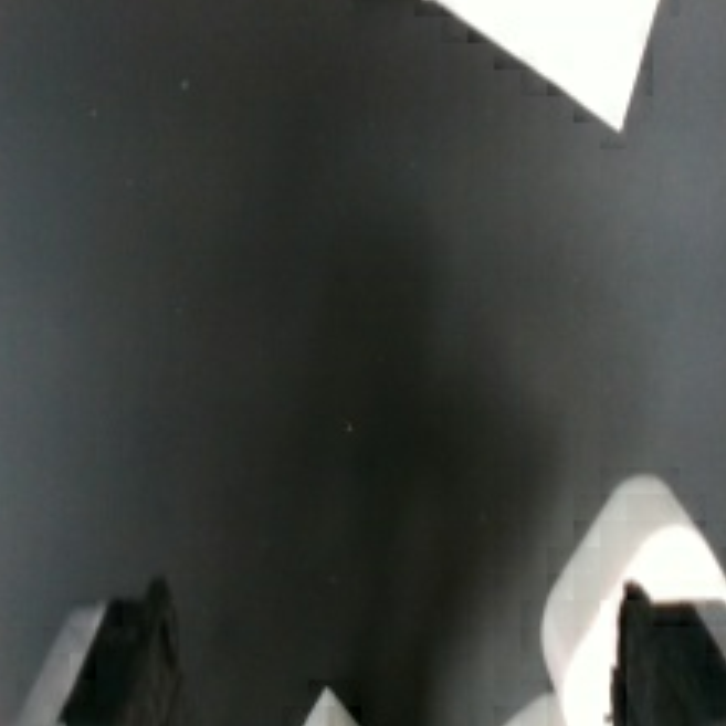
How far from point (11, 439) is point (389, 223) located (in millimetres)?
143

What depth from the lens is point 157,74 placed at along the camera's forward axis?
167mm

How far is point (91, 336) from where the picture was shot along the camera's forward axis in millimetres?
184

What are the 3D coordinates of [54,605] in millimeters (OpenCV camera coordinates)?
(-119, 53, 205)

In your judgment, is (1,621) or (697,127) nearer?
(697,127)

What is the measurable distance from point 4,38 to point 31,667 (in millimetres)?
136

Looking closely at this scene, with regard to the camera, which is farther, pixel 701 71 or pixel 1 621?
pixel 1 621

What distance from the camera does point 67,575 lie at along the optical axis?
0.664ft

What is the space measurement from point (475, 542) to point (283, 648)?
80mm

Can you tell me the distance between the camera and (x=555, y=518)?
0.669ft

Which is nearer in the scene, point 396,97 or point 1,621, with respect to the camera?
point 396,97

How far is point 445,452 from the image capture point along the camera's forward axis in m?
0.20

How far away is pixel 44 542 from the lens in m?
0.20

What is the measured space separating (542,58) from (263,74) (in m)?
0.09

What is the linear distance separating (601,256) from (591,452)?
43mm

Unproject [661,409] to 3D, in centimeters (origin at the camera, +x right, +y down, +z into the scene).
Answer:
(11.1, 1.0, 19.6)

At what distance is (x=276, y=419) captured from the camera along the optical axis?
192mm

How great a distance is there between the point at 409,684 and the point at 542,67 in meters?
0.14

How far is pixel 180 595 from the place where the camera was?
20.6 cm

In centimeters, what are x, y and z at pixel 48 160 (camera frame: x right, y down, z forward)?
(-10.2, -3.7, 17.1)

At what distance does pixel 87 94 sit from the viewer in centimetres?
16.7
